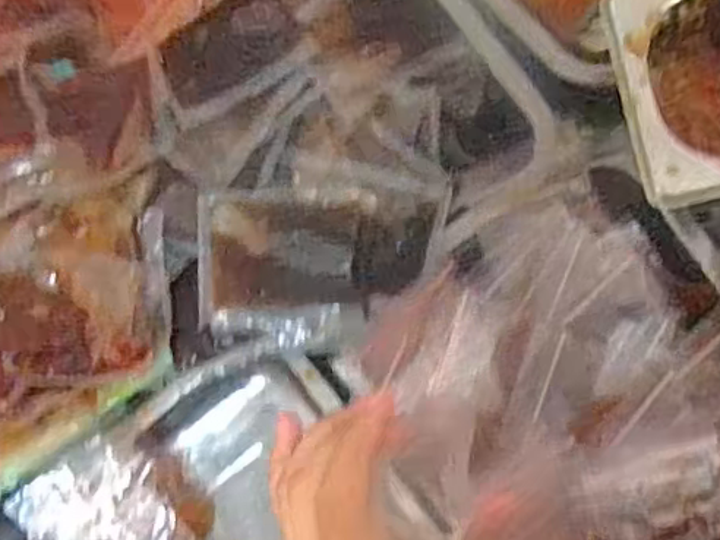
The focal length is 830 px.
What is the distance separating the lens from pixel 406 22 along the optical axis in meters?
0.478

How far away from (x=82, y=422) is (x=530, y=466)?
24.9 cm

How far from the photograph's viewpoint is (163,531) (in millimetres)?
453

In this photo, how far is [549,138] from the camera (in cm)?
45.9

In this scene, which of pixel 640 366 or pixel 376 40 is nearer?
pixel 640 366

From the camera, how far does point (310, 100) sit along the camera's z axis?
464 millimetres

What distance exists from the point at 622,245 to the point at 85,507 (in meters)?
0.332

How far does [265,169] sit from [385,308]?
10.0 centimetres

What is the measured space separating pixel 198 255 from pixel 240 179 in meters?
0.047

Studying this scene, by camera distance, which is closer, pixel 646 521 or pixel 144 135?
pixel 646 521

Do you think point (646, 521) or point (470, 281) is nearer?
point (646, 521)

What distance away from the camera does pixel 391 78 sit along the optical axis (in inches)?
18.51

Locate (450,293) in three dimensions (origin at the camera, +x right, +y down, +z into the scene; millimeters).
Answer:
(49, 13, 446)

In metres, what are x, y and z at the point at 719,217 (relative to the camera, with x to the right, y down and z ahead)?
(0.207, -0.029, 0.476)

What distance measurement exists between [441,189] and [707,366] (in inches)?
6.55

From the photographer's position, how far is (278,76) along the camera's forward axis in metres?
0.469

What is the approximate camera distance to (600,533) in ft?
1.318

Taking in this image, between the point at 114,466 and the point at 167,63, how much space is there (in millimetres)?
230

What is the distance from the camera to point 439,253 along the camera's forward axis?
17.50 inches

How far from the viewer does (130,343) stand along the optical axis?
1.467ft

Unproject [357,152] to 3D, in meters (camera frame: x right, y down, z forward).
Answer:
(-0.001, -0.061, 0.449)
